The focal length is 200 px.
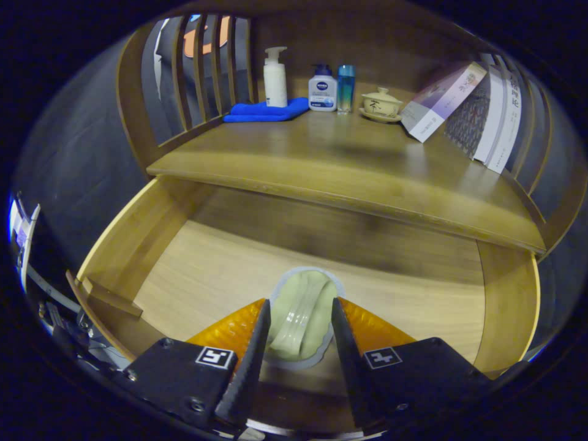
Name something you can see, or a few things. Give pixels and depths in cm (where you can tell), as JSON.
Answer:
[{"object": "folded blue cloth", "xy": [266, 111], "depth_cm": 30.6}, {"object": "white pump bottle", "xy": [275, 76]}, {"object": "countertop", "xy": [334, 162], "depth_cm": 19.2}, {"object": "wooden drawer", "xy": [128, 245]}, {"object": "white-rimmed oval packet", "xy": [302, 318], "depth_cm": 14.8}, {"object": "lidded tea bowl", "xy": [381, 102], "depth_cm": 27.9}]

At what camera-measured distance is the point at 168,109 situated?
0.721m

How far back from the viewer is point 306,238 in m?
0.269

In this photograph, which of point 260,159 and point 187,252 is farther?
point 187,252

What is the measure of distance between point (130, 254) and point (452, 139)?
23.00 inches

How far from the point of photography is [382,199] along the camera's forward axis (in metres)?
0.148

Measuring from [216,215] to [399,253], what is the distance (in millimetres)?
282

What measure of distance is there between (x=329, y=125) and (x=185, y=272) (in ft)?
1.090

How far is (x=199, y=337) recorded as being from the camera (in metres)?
0.080

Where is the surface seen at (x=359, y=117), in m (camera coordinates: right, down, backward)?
(0.129, -0.242, -0.341)

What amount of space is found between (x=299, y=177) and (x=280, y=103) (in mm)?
287

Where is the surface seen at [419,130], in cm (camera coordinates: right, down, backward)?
(19.0, -16.2, -23.4)

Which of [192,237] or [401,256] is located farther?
[192,237]

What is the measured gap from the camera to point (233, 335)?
8.7 cm

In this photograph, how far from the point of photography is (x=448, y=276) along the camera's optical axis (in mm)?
206

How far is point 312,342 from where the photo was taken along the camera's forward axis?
5.45 inches

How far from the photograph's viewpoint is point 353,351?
7.3cm

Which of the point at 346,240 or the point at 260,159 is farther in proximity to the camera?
the point at 346,240
